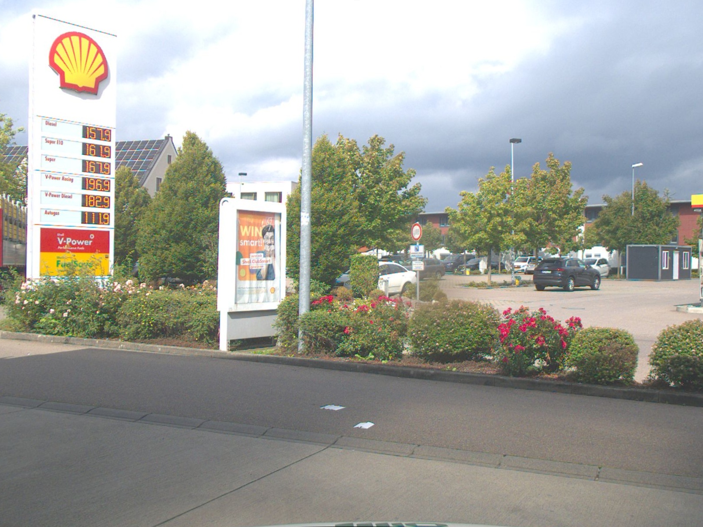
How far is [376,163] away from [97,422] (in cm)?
2527

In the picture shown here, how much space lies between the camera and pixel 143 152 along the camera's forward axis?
261ft

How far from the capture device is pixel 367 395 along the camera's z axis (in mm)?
8539

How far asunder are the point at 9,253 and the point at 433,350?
64.6 feet

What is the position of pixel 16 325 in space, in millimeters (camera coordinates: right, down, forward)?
(-7119, 1252, 15132)

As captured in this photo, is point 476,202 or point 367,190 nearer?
point 367,190

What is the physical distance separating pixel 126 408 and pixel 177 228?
24789 millimetres

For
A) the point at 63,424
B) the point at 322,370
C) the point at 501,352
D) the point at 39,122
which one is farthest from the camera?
the point at 39,122

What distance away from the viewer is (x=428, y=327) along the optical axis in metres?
10.4

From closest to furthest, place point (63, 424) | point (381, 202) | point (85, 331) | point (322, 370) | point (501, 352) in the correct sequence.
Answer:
point (63, 424), point (501, 352), point (322, 370), point (85, 331), point (381, 202)

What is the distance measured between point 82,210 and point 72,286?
135 inches

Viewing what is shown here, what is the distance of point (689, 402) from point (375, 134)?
2604cm

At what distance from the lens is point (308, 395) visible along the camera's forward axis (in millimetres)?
8548

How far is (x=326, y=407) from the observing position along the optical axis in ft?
25.9

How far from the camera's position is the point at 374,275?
82.9 feet

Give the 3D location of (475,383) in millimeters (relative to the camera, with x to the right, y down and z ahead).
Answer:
(1629, 1502, 9303)

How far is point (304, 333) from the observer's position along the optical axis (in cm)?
1170

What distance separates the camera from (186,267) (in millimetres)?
32391

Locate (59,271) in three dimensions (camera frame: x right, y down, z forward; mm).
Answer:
(-7003, 172, 17069)

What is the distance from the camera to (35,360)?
38.3ft

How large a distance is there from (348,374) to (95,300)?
640 cm

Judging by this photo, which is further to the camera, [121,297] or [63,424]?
[121,297]
